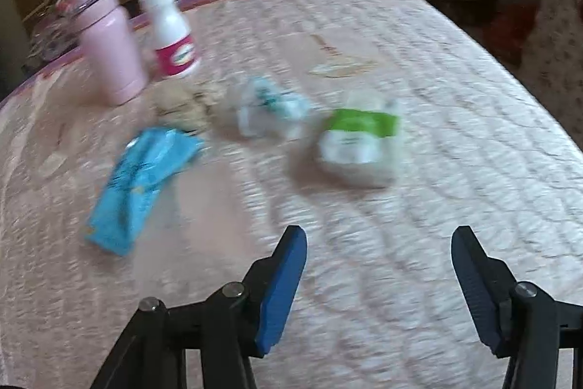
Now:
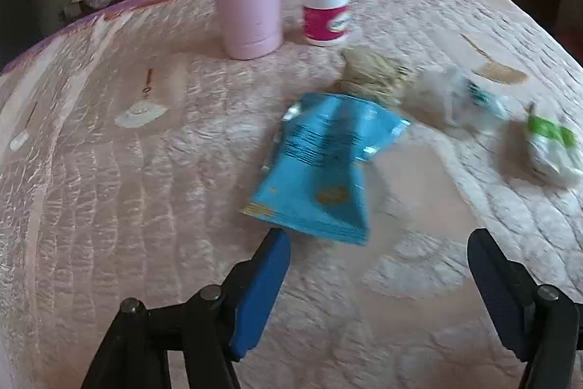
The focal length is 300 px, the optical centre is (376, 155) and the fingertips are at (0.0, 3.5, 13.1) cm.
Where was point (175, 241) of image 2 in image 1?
[61, 260]
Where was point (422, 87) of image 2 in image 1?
[229, 104]
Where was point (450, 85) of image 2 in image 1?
[246, 96]
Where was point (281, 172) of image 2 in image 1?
[103, 201]
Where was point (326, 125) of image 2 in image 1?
[137, 157]
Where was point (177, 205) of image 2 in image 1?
[64, 233]
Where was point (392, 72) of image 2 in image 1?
[188, 98]
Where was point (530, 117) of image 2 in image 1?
[340, 111]
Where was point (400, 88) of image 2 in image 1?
[200, 111]
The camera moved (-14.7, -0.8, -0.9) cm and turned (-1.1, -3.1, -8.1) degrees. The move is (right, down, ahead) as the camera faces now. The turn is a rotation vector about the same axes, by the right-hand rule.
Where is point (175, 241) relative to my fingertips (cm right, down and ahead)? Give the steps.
In image 1: (61, 260)
Lens distortion: too large to triangulate
Depth by eye ≈ 16.1 cm
Right of the camera ≈ -13.4 cm
Down from the camera ≈ 5.7 cm
From the fingertips = (right, down, depth) - fingertips = (-13.4, 5.7, 16.1) - (0.0, 3.5, 13.1) = (-13.4, 2.2, 3.0) cm
Is that point where the fingertips would close? no
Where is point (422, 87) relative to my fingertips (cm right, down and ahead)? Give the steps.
In image 1: (229, 104)
Lens distortion: too large to triangulate
Depth by eye ≈ 24.8 cm
Right of the camera ≈ 3.9 cm
Down from the camera ≈ -5.8 cm
From the fingertips = (right, down, depth) - fingertips = (3.9, -5.8, 24.8) - (0.0, 3.5, 13.1) = (3.9, -9.3, 11.7) cm
Is that point where the fingertips would close? no
